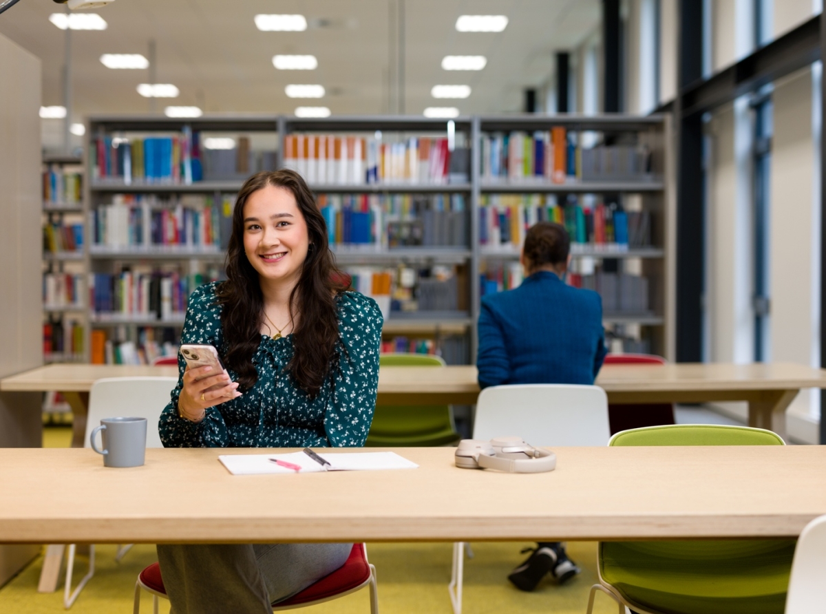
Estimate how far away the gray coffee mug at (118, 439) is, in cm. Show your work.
Endpoints: (90, 441), (145, 441)
Real size ≈ 10.5 cm
Size in the image = 145 - 90 = 55 px
Focal length ≈ 830 px
Depth = focal length · real size / size in the image = 830 · 10.5 / 55 = 158.5 cm
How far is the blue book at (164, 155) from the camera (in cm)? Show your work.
Endpoints: (164, 137), (164, 179)
Real size ≈ 25.5 cm
Size in the image = 179 - 137 = 42 px
Depth = focal length · real size / size in the image = 830 · 25.5 / 42 = 503.9 cm
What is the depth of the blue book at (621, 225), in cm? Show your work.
Endpoints: (620, 209), (621, 244)
Real size ≈ 21.7 cm
Size in the image = √((621 - 620)² + (244 - 209)²) = 35 px
Depth = focal length · real size / size in the image = 830 · 21.7 / 35 = 514.6 cm
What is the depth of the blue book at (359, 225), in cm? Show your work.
Endpoints: (360, 211), (360, 243)
Real size ≈ 19.9 cm
Size in the image = 243 - 211 = 32 px
Depth = focal length · real size / size in the image = 830 · 19.9 / 32 = 516.2 cm
